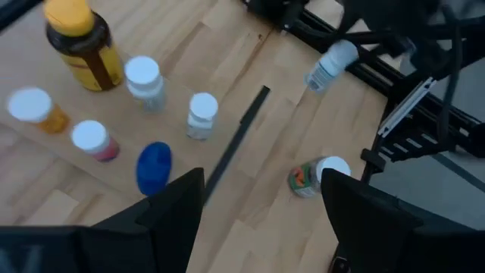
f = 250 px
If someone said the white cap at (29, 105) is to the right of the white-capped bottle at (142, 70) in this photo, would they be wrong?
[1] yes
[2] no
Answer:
1
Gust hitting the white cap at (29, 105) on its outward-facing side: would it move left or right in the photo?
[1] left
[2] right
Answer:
2
